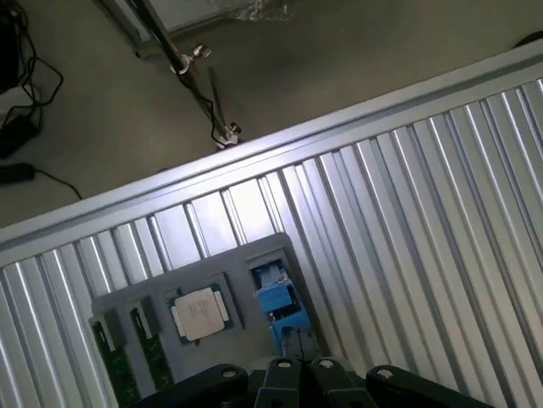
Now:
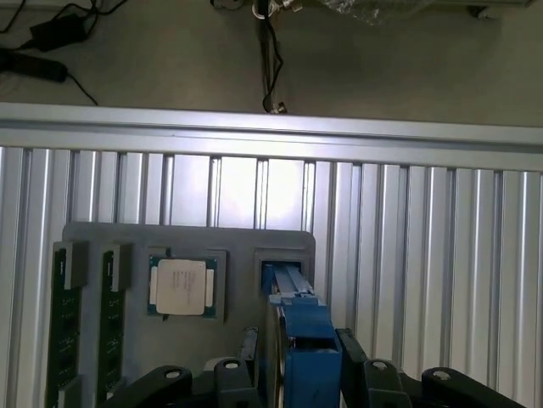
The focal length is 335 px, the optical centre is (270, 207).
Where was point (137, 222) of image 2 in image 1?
[146, 278]
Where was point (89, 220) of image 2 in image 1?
[108, 291]
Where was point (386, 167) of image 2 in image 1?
[321, 157]
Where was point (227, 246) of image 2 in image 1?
[222, 268]
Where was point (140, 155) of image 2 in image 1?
[127, 225]
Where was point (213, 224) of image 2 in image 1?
[206, 255]
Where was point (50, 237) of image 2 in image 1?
[83, 316]
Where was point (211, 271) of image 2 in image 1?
[218, 292]
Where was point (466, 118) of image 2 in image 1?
[402, 67]
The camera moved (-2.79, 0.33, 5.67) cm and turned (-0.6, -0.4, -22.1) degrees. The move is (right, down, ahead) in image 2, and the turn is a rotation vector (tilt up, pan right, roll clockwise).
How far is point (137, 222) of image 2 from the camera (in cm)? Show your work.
In image 1: (146, 278)
Lens distortion: small
Without the rotation = (146, 278) rotated by (0.6, 0.4, 22.1) degrees = (132, 223)
Disparity in x = 132 − 137 = -5 px, too small to triangulate
Depth ≈ 27.7 cm
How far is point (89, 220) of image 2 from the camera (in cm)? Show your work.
In image 1: (108, 291)
Lens distortion: small
Without the rotation = (108, 291) rotated by (0.6, 0.4, 22.1) degrees = (92, 221)
Disparity in x = 92 − 89 = 3 px, too small to triangulate
Depth ≈ 27.7 cm
